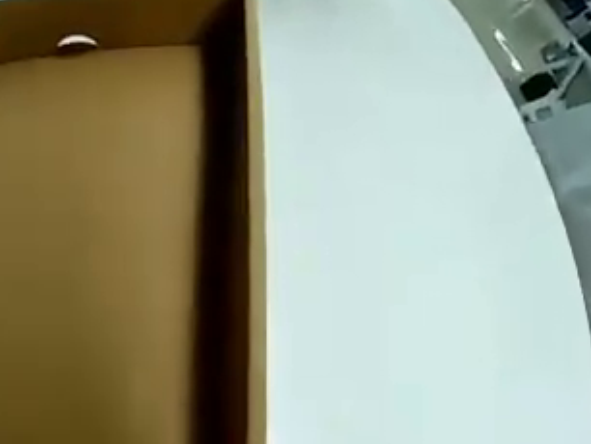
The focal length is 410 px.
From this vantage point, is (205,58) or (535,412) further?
(535,412)

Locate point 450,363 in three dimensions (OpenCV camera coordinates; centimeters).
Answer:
(14.7, 12.1, 34.0)

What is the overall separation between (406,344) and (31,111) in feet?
1.023

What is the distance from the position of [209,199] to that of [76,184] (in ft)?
0.172

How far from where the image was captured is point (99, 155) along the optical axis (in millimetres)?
149

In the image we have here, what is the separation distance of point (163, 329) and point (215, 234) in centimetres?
3.8

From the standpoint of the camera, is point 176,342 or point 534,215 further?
point 534,215

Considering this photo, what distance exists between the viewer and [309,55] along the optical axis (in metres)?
0.430

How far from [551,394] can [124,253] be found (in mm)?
516

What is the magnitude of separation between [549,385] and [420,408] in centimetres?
25.1

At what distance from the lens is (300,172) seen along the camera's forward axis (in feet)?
1.131

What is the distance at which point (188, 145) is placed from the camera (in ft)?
0.523

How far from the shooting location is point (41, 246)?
126 millimetres

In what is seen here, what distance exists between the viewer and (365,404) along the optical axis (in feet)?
0.927

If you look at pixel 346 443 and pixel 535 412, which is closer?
pixel 346 443

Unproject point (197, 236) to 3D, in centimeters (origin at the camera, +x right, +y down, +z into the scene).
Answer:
(-3.4, 0.5, 14.1)

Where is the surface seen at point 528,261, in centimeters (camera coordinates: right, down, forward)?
(31.0, 3.4, 47.7)

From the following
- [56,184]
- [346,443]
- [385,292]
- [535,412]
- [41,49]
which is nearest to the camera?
[56,184]

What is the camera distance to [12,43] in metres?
0.158

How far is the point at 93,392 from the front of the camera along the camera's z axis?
108mm

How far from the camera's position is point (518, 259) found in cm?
46.6

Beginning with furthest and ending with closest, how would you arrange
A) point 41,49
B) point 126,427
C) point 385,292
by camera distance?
point 385,292, point 41,49, point 126,427

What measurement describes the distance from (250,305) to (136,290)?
0.157ft
